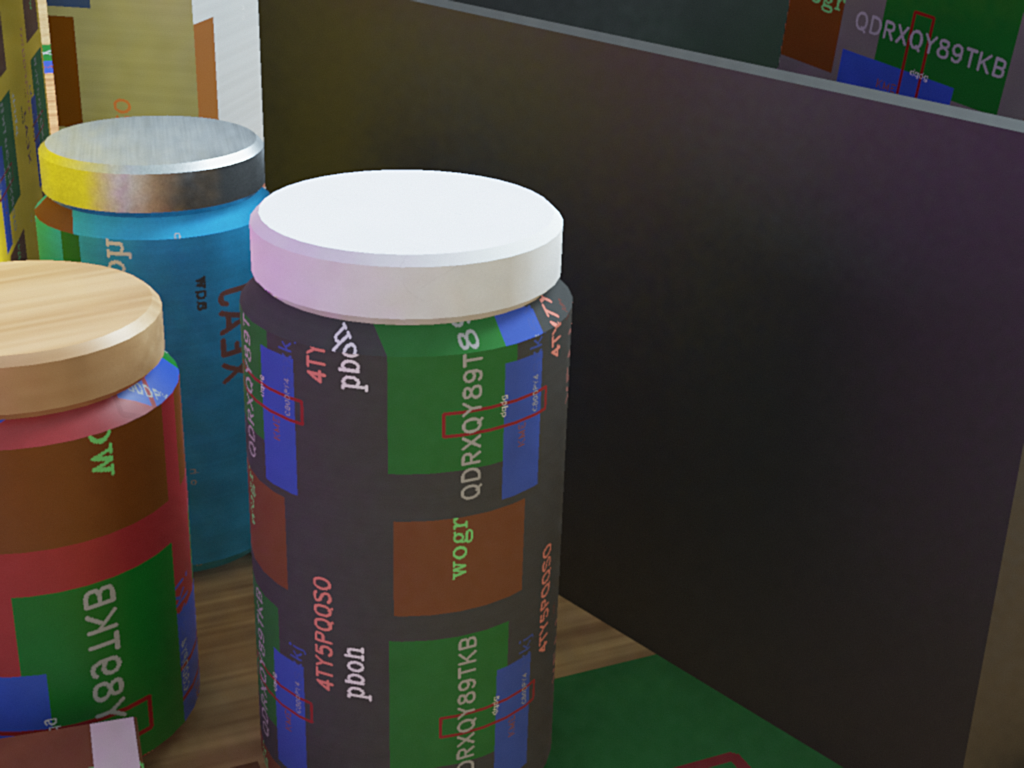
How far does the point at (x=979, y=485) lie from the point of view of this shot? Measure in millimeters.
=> ~320 millimeters
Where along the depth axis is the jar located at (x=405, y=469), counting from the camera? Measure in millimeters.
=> ~300 millimeters
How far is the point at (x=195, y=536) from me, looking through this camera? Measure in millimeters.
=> ~441 millimeters
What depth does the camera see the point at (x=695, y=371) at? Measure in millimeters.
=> ~378 millimeters
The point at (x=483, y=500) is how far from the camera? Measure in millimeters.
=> ~308 millimeters
